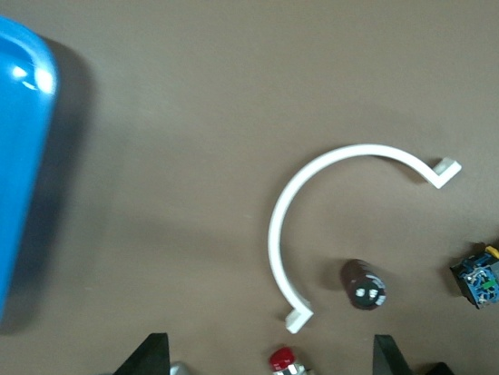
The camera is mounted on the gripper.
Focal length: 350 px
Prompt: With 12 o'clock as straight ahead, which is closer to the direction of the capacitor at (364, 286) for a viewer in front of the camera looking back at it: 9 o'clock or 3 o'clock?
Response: 9 o'clock

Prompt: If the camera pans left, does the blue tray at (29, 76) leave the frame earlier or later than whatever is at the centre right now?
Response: later

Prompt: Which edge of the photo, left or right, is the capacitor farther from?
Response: left

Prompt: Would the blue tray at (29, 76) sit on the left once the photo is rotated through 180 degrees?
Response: no

